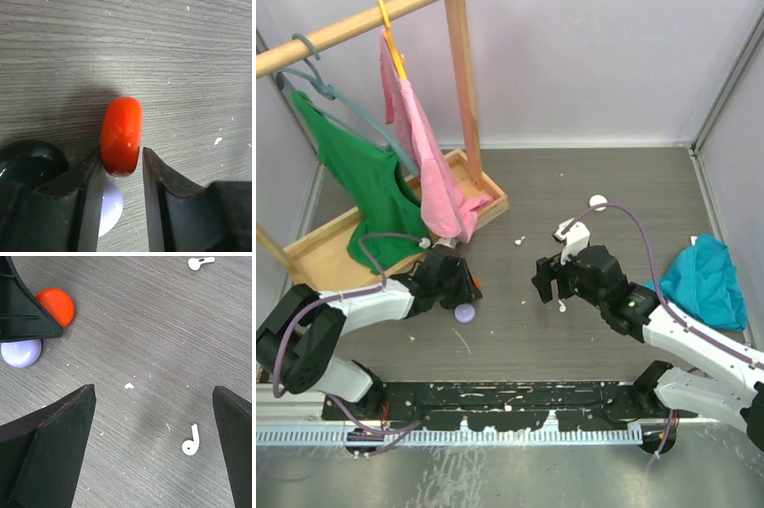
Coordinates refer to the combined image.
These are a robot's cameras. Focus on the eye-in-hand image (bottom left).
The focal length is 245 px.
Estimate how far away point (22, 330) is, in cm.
25.2
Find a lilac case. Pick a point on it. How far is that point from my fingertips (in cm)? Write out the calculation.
Where the fingertips would meet: pixel (153, 391), depth ≈ 14.9 cm
Lilac case: pixel (22, 352), depth ≈ 28.9 cm
Ahead = object depth − fingertip depth = 28.9 − 14.9 = 14.0 cm
Right of the fingertips ≈ -15.9 cm
Down from the fingertips ≈ -2.8 cm
Straight-line distance = √(ahead² + right² + down²) = √(14.0² + (-15.9)² + (-2.8)²) = 21.4 cm
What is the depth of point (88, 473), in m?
0.27
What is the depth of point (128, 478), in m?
0.27
